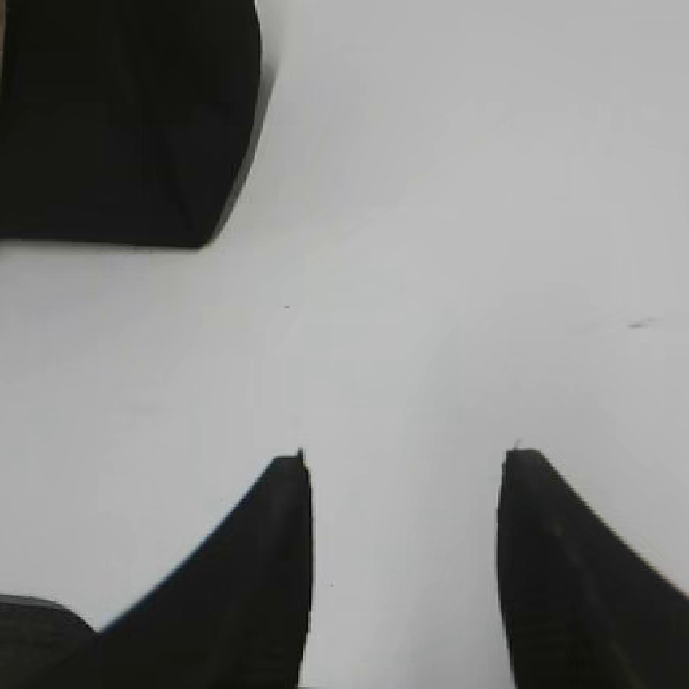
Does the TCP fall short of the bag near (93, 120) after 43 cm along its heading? Nope
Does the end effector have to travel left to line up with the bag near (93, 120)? Yep
